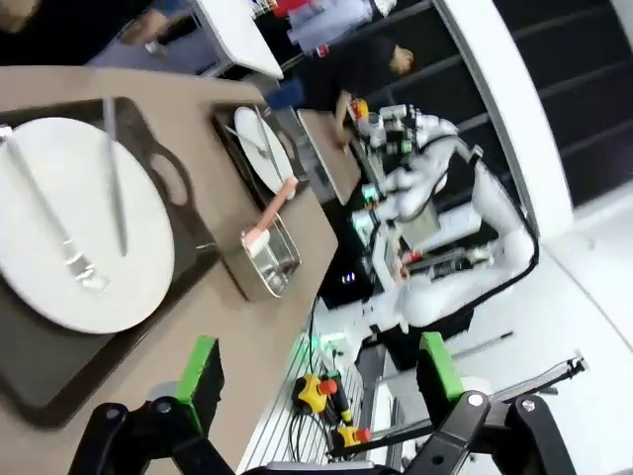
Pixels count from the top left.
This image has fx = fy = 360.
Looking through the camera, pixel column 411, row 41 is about 395 cm away.
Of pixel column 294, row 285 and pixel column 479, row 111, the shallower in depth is pixel column 294, row 285.
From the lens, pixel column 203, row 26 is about 101 cm away.
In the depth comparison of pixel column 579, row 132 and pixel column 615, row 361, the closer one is pixel column 615, row 361.
